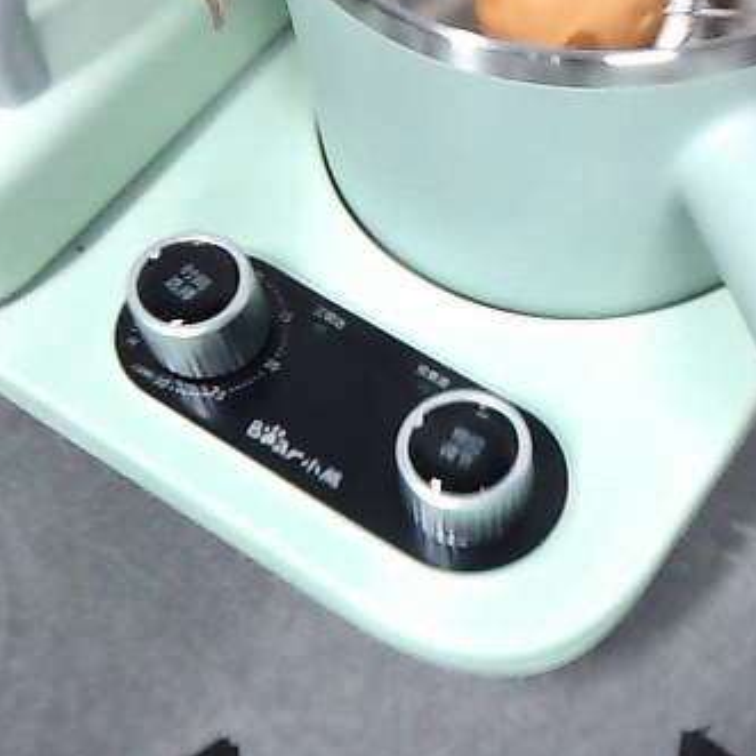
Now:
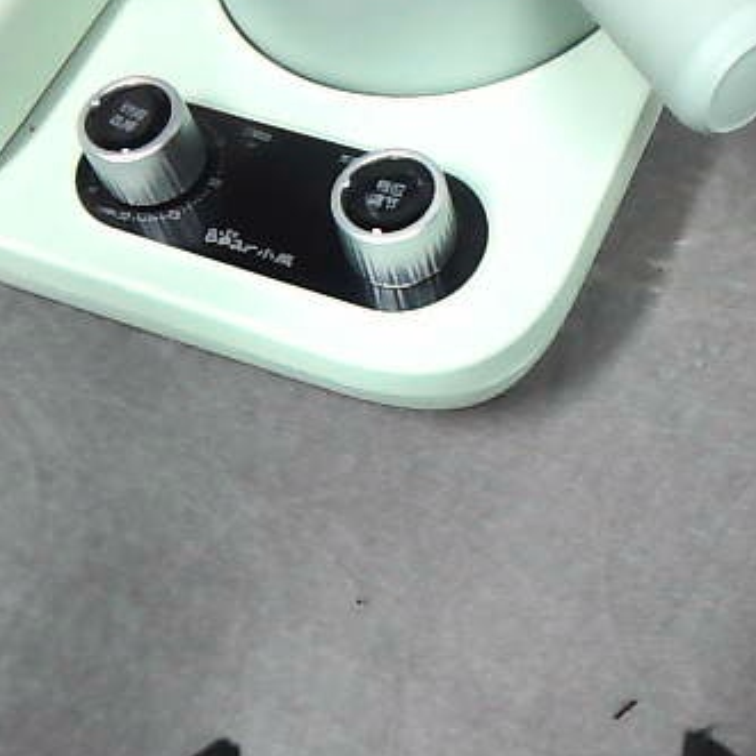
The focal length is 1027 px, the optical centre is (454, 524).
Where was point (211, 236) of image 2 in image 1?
[254, 430]
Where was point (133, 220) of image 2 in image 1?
[171, 389]
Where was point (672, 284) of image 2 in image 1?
[754, 556]
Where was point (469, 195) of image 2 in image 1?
[554, 453]
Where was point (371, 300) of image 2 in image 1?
[419, 549]
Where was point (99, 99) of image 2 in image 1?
[159, 250]
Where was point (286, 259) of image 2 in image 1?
[333, 477]
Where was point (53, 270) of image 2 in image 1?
[70, 425]
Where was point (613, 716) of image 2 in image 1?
out of view
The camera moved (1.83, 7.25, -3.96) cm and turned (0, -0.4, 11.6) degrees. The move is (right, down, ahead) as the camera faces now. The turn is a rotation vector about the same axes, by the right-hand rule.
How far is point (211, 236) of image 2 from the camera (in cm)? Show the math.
Match in image 1: (254, 430)
Lens distortion: small
Without the rotation = (254, 430) rotated by (0, 0.4, -11.6) degrees = (247, 471)
Disparity in y = 471 - 236 = 235 px
Pixels from centre = 471 - 524 = -53 px
Depth = (focal length * move down - pixels from centre * move ahead) / disparity = (1027 * 7.25 - (-53) * (-3.96)) / 235 = (7445.75 - 209.88) / 235 = 7235.87 / 235 = 30.8 cm
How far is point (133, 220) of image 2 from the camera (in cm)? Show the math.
Match in image 1: (171, 389)
Lens distortion: small
Without the rotation = (171, 389) rotated by (0, 0.4, -11.6) degrees = (157, 448)
Disparity in y = 448 - 220 = 228 px
Pixels from centre = 448 - 524 = -76 px
Depth = (focal length * move down - pixels from centre * move ahead) / disparity = (1027 * 7.25 - (-76) * (-3.96)) / 228 = (7445.75 - 300.96) / 228 = 7144.79 / 228 = 31.3 cm
